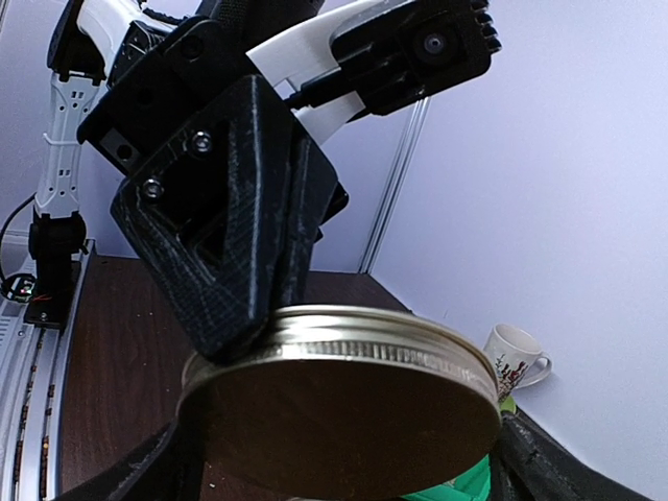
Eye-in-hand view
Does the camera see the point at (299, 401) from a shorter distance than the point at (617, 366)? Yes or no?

yes

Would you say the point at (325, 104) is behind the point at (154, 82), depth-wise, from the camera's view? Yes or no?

yes

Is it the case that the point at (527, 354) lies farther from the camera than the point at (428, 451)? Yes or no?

yes

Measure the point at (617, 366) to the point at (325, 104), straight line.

619 millimetres

